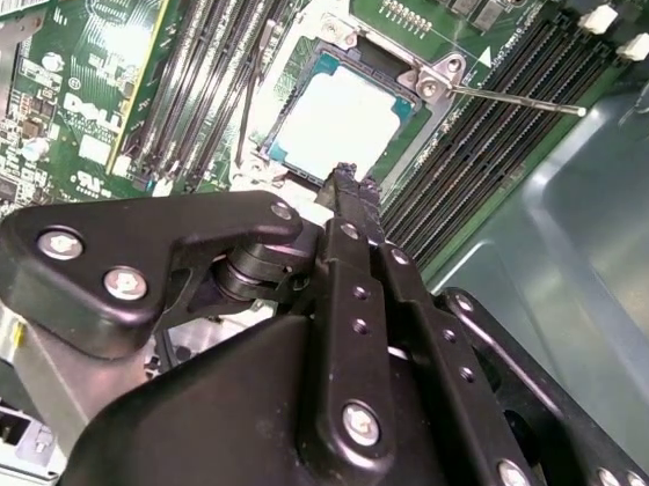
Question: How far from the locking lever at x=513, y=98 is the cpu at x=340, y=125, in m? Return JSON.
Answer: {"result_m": 0.072}

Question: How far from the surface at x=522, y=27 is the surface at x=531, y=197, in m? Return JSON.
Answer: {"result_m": 0.075}

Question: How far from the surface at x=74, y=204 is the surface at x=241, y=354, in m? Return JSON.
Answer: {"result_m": 0.038}

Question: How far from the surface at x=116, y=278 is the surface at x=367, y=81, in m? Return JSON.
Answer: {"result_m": 0.149}

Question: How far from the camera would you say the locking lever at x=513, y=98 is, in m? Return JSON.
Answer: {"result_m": 0.154}

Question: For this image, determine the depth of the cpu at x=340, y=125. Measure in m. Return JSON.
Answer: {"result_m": 0.198}

